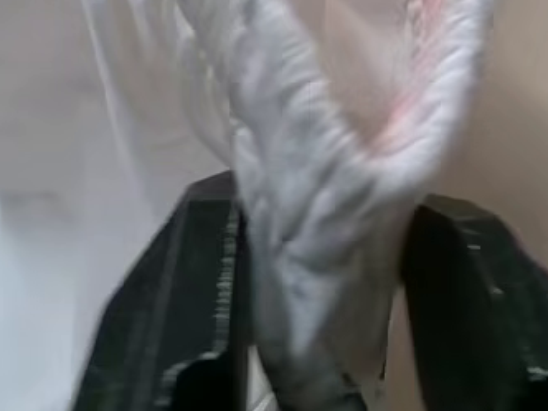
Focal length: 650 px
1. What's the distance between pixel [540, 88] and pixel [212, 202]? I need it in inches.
roughly 4.8 in
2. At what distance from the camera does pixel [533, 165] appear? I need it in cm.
Depth: 15.2 cm.
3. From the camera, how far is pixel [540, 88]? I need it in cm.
Looks like 16.5 cm.
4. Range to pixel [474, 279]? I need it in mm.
About 67 mm.
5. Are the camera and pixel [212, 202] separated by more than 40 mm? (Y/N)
Y
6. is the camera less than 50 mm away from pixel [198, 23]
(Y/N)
N
